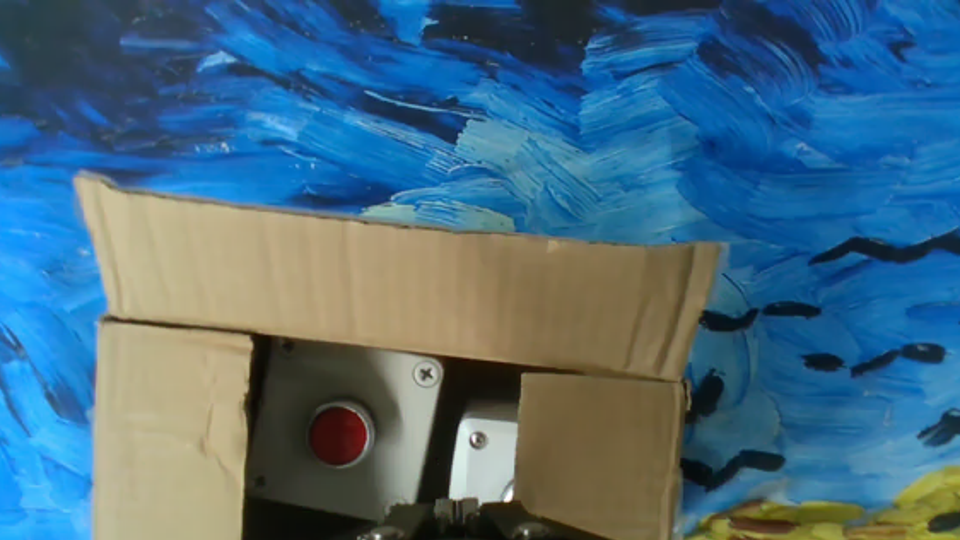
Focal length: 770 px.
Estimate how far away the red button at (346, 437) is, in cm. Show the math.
Real size: about 2.6 cm
Edge pixels: (309, 430), (369, 442)
Size in pixels = sqrt((369 - 309)^2 + (442 - 430)^2) = 61 px
Distance = focal length * real size / size in pixels = 770 * 2.6 / 61 = 32.8 cm
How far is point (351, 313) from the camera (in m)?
0.26
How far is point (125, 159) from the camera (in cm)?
41.5
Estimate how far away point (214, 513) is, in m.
0.28
